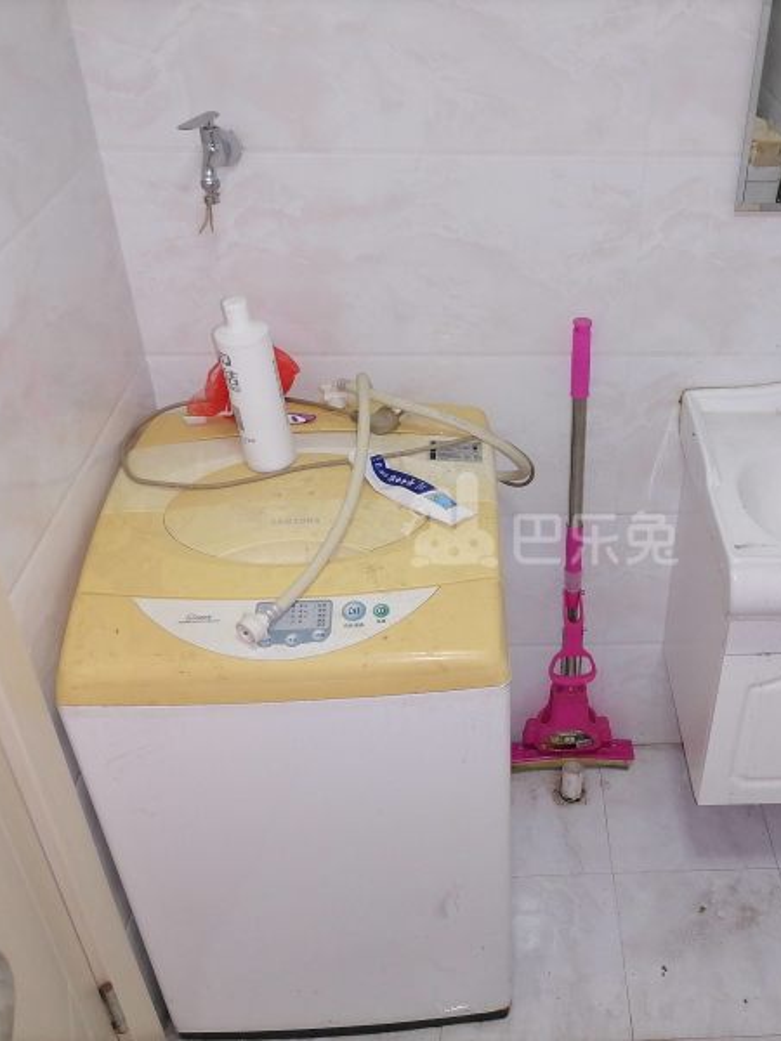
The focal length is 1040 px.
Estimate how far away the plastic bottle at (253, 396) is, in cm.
135.3
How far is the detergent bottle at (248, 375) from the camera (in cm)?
135.3
